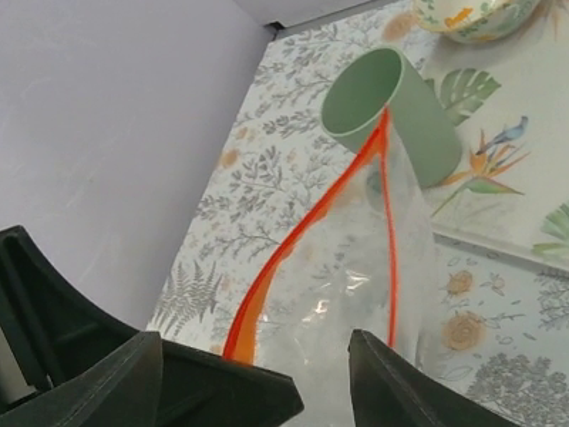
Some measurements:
Prompt: Guess how far the green cup located at x=380, y=78 is from the lens. Report lengths in inches. Tell me briefly.
Response: Depth: 17.3 in.

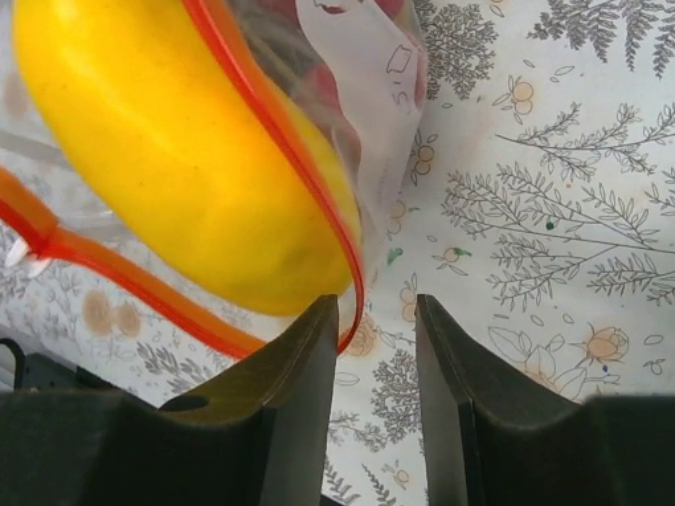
Prompt: Guess how far the yellow fruit located at x=131, y=93 is from the lens. Report lengths in inches. Tell me briefly.
Response: Depth: 4.9 in.

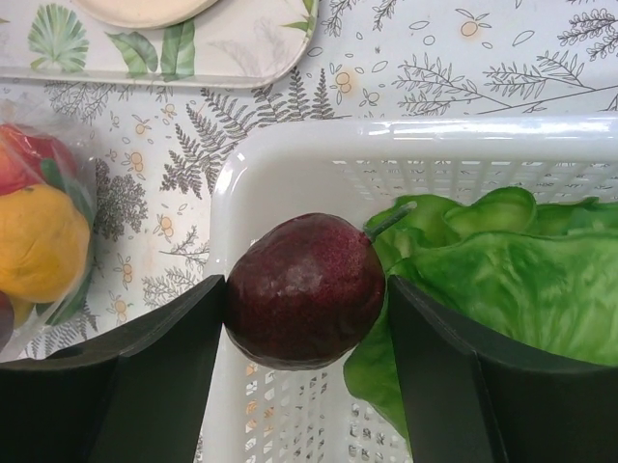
Prompt: Guess how far the red apple located at x=24, y=145 is from the lens. Report lengths in inches. Tell me briefly.
Response: Depth: 10.4 in.

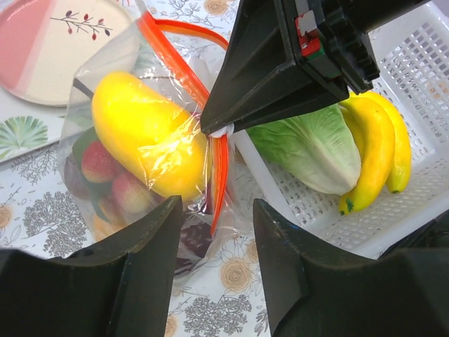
Prompt: Guess how far the basket located at x=410, y=45 is from the lens. Report lengths in inches. Tell me briefly.
Response: Depth: 16.2 in.

